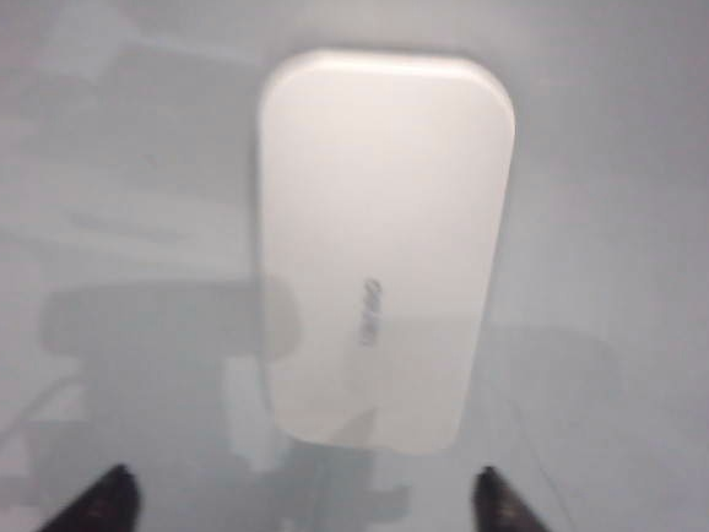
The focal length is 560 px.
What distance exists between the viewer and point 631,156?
160 mm

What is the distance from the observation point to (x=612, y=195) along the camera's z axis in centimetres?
16.6

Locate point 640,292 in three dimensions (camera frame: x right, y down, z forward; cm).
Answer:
(9.3, 0.9, 18.0)

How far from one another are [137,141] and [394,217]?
0.243 ft

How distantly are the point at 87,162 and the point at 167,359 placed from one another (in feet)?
0.228

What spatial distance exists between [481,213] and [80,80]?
0.114 m

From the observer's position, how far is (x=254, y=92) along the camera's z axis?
0.149m

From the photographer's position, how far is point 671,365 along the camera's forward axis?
0.192m

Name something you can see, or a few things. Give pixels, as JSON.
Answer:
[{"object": "whiteboard eraser", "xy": [384, 248]}]

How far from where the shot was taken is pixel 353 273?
16.6cm

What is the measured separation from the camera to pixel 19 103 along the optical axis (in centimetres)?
15.1

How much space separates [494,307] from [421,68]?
8.1 cm

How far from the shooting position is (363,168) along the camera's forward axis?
5.94 inches

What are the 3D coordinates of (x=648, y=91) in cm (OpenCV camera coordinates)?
(8.0, -4.7, 15.1)

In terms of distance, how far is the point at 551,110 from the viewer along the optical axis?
15.4cm
